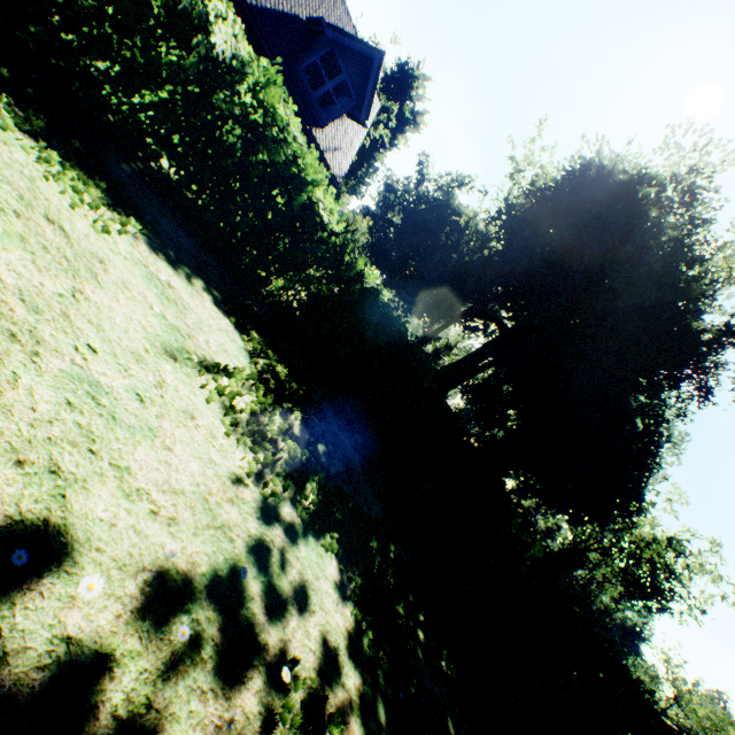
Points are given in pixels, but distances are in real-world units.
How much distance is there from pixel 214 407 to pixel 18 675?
2323 mm

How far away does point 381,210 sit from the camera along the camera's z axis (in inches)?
2532

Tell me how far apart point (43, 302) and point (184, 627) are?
2144 mm

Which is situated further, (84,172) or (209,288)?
(209,288)

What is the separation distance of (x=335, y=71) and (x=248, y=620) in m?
23.0

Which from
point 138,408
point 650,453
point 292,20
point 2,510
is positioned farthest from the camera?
point 650,453

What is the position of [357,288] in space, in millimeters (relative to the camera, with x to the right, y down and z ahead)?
(-208, -1678, 7840)

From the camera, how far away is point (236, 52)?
200 inches

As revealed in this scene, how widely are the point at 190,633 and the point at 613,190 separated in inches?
1393

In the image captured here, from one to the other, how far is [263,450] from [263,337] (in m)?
2.82

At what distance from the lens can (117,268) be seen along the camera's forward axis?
337cm

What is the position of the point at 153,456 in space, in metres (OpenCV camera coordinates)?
(-1.44, 0.60, 2.47)

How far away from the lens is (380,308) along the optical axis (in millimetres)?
8734

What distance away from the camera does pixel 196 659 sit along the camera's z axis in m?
1.95

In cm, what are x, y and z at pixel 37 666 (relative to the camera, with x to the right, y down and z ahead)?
(-126, 114, 140)

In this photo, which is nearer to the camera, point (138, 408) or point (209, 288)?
point (138, 408)

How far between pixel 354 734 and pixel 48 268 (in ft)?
13.2

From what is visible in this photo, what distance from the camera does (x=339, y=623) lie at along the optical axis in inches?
134

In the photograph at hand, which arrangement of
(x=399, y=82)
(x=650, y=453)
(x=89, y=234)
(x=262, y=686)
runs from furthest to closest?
(x=399, y=82) > (x=650, y=453) > (x=89, y=234) > (x=262, y=686)

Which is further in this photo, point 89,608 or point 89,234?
point 89,234

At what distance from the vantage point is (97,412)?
2252mm

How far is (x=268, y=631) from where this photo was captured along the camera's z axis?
253cm

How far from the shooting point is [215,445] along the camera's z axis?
3199mm
